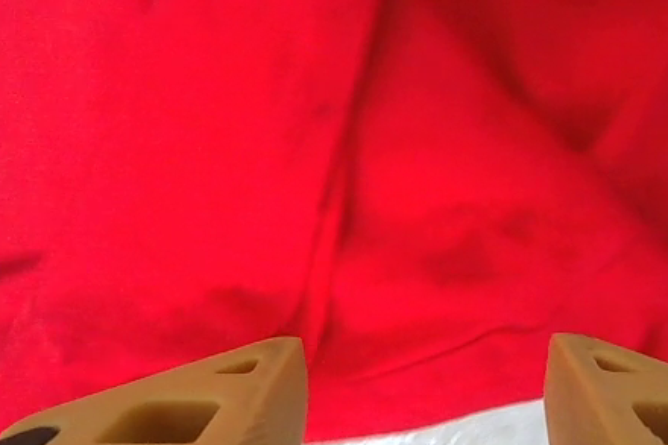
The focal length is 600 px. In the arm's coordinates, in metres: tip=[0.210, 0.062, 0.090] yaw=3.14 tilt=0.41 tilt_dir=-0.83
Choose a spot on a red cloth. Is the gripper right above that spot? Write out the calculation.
Red cloth: at (316, 64)
Where the gripper would land: (504, 229)
Gap right in the picture ≈ -0.054 m
Gap up in the picture ≈ 0.044 m
Picture right, in the arm's axes = (cos(yaw), sin(yaw)) = (cos(3.14), sin(3.14)) = (-1.000, 0.002)
Picture up, in the arm's axes = (-sin(yaw), cos(yaw)) = (-0.002, -1.000)
Move = gap right × picture right + gap up × picture up = -0.054 × (-1.000, 0.002) + 0.044 × (-0.002, -1.000) = (0.054, -0.044) m
Goal = tip + move = (0.210, 0.062) + (0.054, -0.044) = (0.264, 0.018) m
Length of the move = √(0.054² + (-0.044)²) = 0.070 m
Lined up (within 0.02 m)? 0.070 ≥ 0.02, so no
